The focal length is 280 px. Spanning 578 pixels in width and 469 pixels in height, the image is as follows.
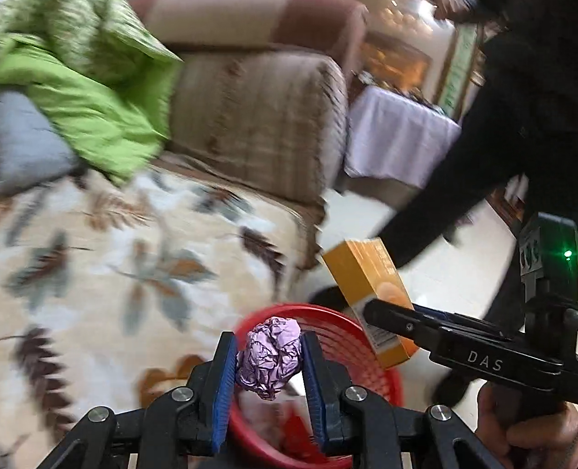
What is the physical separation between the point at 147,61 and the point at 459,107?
2.87 m

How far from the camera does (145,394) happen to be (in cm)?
21.0

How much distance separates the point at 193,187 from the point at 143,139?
0.752 ft

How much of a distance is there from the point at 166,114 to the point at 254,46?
28.7cm

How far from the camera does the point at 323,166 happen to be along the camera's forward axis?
1.921 feet

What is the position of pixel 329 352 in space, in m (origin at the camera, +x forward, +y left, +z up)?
(0.349, -0.055, -0.155)

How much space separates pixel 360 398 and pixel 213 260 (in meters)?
0.35

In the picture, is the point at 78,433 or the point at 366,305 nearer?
the point at 78,433

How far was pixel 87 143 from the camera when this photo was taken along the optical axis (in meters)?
0.51

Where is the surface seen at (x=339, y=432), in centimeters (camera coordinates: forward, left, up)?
(5.9, -1.4, -5.1)

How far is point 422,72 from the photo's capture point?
3113 millimetres

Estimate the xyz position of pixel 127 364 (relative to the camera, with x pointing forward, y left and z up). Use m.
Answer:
(0.225, 0.159, -0.126)

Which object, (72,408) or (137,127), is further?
(137,127)

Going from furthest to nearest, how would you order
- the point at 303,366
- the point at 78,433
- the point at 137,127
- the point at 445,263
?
the point at 445,263, the point at 137,127, the point at 303,366, the point at 78,433

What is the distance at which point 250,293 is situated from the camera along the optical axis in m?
0.38

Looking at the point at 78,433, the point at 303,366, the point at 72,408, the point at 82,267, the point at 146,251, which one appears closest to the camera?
the point at 78,433

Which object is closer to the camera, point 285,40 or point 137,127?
point 285,40

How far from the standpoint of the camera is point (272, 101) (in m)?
0.56

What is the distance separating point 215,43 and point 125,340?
697 mm

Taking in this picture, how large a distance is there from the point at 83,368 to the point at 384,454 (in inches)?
11.16

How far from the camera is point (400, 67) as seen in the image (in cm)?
323.2

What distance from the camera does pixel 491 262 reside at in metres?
1.76

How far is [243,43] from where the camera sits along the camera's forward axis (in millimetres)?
571
